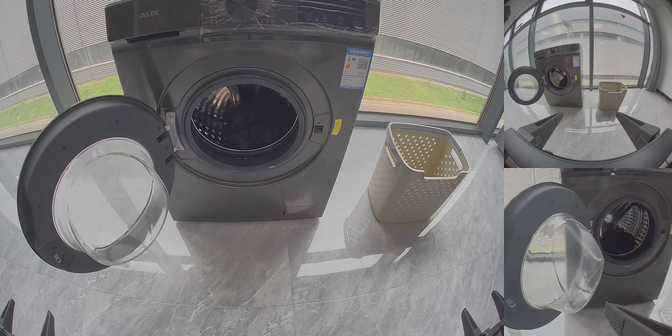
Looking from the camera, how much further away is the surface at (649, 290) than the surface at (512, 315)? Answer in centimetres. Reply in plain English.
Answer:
56.8 centimeters more distance.
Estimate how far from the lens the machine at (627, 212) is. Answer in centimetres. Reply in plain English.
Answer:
65.8 centimeters, roughly.
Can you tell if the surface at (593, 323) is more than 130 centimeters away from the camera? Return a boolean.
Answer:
False
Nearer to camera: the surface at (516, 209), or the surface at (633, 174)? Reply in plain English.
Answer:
That's the surface at (516, 209).
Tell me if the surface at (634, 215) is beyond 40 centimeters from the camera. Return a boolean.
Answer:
True
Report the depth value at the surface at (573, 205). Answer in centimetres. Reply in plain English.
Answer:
Close to 41.7 centimeters.
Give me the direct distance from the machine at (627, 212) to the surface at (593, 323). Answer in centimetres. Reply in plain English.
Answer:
Around 58.5 centimeters.
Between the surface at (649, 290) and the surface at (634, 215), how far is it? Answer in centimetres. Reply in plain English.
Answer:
roughly 45.3 centimeters
